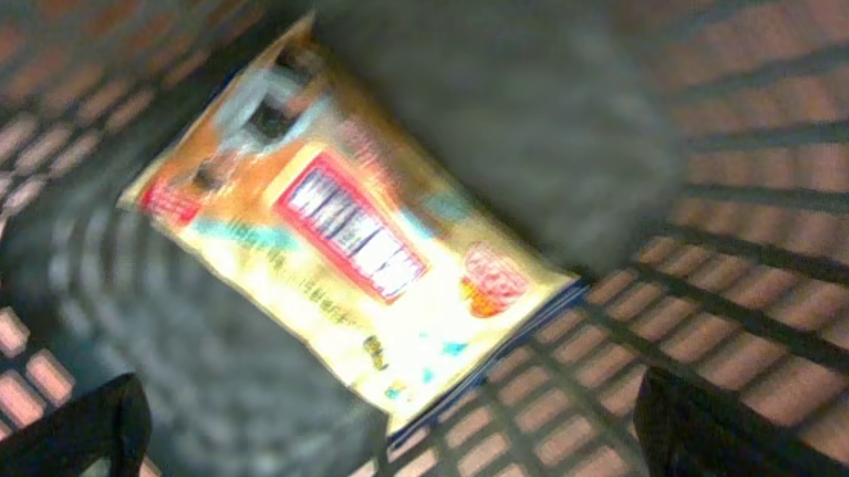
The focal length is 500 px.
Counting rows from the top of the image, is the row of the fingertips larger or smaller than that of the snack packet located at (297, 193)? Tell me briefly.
The row number is larger for the fingertips.
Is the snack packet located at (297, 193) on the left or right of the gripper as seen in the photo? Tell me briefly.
Confirmed: left.
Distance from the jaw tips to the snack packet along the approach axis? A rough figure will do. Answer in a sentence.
That'd be 17 centimetres.
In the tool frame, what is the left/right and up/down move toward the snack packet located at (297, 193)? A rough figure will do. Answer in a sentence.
The gripper should go 5 centimetres to the left and 3 centimetres down.
